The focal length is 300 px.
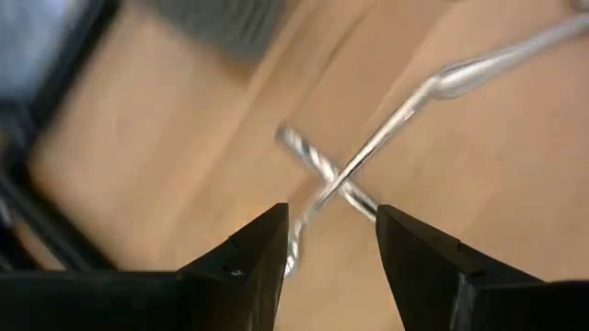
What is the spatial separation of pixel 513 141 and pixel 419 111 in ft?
0.199

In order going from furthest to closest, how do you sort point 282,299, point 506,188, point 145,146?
point 145,146
point 282,299
point 506,188

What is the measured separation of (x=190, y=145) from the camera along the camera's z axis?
0.245 metres

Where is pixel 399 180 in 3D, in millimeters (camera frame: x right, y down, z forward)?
(71, 8, 205)

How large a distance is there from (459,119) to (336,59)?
95 mm

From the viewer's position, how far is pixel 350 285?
0.688 ft

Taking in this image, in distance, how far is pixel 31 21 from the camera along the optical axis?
0.885 feet

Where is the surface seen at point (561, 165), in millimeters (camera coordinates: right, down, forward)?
(164, -2, 183)

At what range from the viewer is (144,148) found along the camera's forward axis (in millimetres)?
255

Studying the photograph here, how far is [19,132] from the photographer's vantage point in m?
0.272

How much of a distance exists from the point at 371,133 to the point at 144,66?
20.2 cm

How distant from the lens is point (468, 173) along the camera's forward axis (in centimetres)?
19.5

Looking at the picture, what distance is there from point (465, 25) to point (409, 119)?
0.073 metres

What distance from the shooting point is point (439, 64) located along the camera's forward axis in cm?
20.2

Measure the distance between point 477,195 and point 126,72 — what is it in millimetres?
296

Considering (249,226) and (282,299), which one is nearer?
(249,226)

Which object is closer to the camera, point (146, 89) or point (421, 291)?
point (421, 291)

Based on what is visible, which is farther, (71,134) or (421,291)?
(71,134)

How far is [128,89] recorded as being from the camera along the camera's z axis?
26.2 centimetres

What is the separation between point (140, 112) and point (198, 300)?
0.850 ft

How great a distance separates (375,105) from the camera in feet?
0.692

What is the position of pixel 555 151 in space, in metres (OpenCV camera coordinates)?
(0.161, -0.011, 0.184)

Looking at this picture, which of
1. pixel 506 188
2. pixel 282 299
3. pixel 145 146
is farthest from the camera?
pixel 145 146
